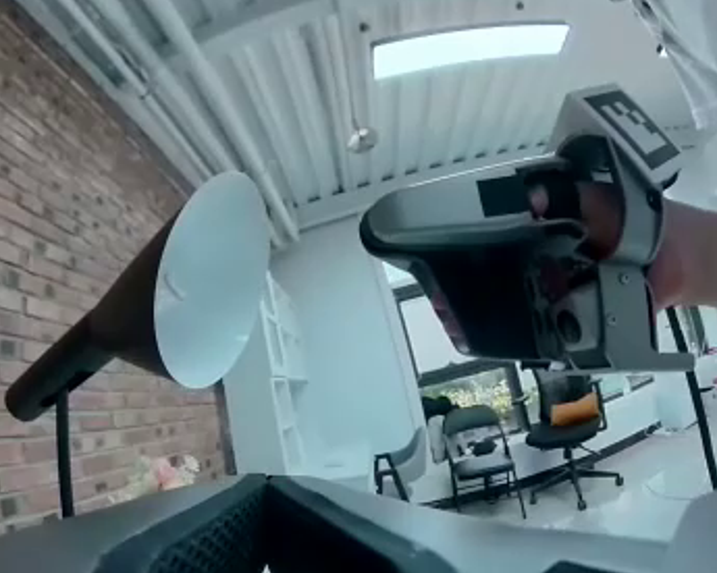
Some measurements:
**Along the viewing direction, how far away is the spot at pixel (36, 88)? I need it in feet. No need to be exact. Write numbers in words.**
Two feet

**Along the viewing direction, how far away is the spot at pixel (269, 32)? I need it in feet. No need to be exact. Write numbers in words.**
Four feet

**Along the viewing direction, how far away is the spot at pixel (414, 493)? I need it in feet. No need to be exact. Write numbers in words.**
Seven feet

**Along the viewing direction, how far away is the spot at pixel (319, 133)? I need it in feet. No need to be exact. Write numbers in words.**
Eight feet

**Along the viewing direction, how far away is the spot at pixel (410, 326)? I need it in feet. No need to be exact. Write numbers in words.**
Ten feet

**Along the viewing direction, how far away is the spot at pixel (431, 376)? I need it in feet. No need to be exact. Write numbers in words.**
Ten feet

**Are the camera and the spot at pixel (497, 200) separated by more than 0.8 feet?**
No

